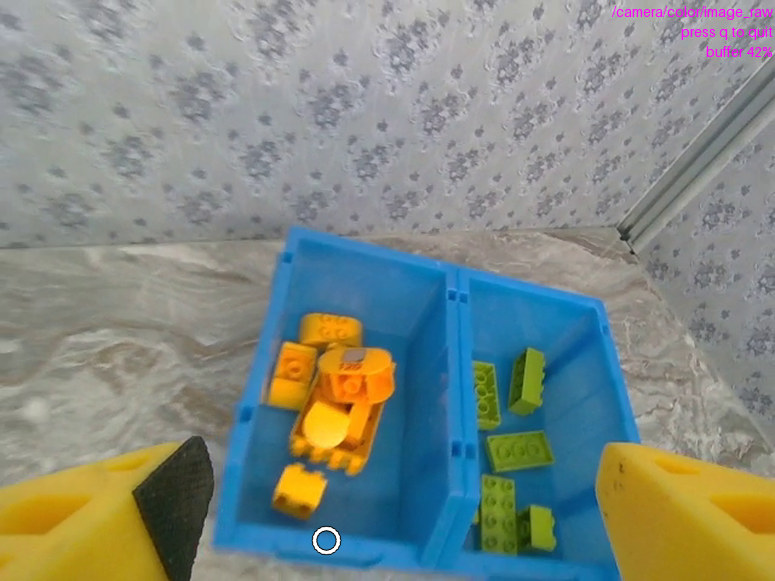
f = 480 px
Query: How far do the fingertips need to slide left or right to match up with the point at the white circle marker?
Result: Roughly 4.9 centimeters left.
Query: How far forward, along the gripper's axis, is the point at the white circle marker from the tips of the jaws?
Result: 14.7 centimeters along the approach axis.
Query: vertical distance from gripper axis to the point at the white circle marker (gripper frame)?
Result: 21.9 centimeters down relative to the gripper axis.
